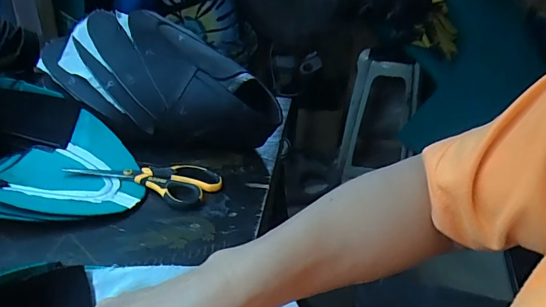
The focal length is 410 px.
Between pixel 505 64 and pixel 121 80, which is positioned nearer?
pixel 121 80

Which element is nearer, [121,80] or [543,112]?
[543,112]

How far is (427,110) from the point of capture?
1.680 meters

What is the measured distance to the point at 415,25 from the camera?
1.617 metres

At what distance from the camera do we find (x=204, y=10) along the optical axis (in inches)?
66.96

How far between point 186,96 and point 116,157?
12.7 centimetres

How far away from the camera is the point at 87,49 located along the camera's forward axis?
59.3 centimetres

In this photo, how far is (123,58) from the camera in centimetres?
58.2

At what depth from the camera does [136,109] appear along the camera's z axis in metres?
0.582

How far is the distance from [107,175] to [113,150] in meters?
0.043

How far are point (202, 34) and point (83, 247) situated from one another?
144.5 centimetres

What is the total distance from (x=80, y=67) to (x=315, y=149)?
1.543 meters

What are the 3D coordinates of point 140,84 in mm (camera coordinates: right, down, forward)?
(-186, -97, 575)

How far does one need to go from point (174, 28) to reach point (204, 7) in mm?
1106

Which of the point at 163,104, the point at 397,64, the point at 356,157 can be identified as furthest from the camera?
the point at 356,157

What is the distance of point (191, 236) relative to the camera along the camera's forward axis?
46.6 centimetres

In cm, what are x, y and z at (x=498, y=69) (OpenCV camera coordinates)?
(90.1, -33.5, 163.9)

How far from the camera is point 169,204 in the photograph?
50.7 centimetres

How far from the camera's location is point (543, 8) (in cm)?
162.8

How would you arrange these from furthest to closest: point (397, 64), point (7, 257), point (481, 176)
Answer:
point (397, 64)
point (7, 257)
point (481, 176)

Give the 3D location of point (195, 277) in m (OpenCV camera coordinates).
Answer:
(-0.050, 0.080, 0.263)

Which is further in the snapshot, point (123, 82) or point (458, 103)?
point (458, 103)

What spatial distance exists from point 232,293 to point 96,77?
0.448m
